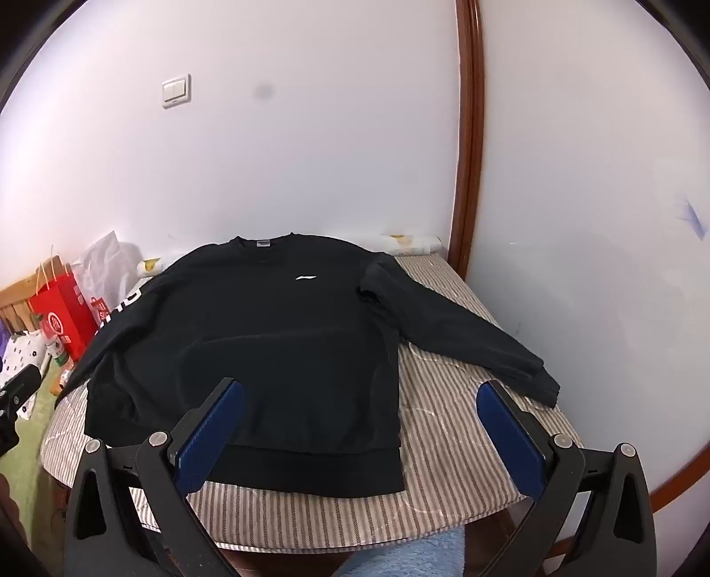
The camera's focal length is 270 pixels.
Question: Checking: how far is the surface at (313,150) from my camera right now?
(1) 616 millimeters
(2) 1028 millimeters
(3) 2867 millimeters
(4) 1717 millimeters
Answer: 1

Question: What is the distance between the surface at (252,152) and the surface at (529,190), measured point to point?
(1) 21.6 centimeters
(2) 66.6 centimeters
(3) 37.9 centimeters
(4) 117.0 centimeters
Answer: 2

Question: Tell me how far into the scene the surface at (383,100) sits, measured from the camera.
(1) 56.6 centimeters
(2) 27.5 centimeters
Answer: 1

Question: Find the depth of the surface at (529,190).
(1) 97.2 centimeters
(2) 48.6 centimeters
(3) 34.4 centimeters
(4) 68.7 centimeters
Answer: 2

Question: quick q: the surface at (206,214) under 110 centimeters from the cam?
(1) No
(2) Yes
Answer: 2

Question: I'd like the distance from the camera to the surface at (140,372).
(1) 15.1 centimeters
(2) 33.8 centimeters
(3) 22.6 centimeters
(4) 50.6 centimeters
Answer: 2

